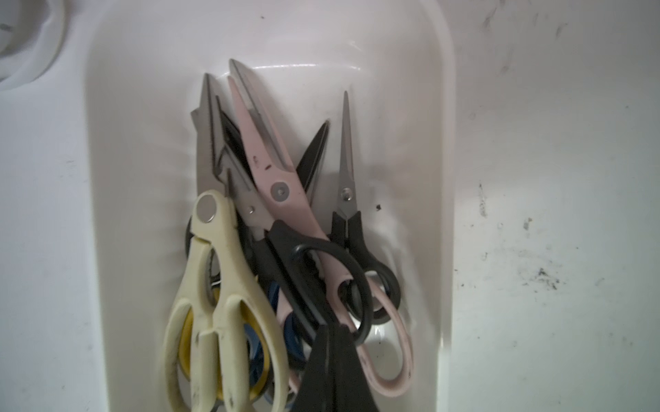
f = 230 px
The depth of the point at 185,104 is one hundred fifty-six millimetres.
The depth of the point at 195,168 is one hundred sixty millimetres.
The depth of the point at 205,243 is one hundred thirty-three millimetres.
The depth of the point at 382,214 is one hundred sixty millimetres.
The depth of the point at 391,138 is one hundred fifty-six millimetres.
The depth of the point at 344,118 is one hundred fifty-four millimetres.
The distance from the camera to the point at 214,100 comes out to one hundred forty-eight millimetres.
